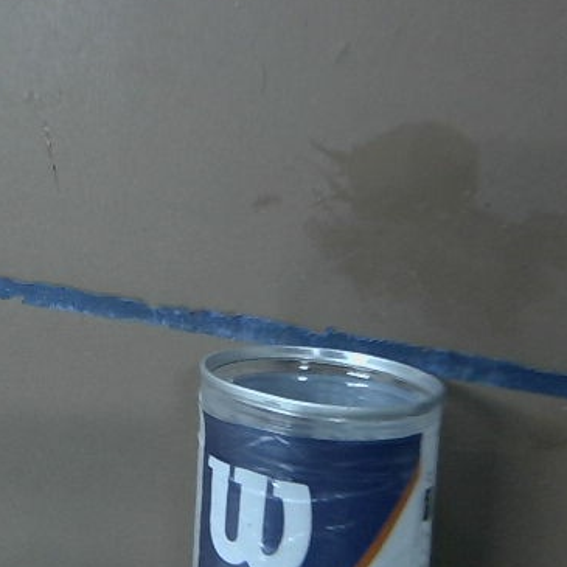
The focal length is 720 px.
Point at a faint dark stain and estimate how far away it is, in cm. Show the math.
Pixel: (406, 227)
Opposite edges: (326, 147), (530, 302)
Size in pixels = √((530 − 326)² + (302 − 147)²) = 256 px
True size ≈ 9.0 cm
Distance = focal length × true size ÷ size in pixels = 720 × 9.0 ÷ 256 = 25.3 cm
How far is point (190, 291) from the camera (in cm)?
28.1
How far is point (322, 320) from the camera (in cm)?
26.9
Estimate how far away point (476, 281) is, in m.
0.26
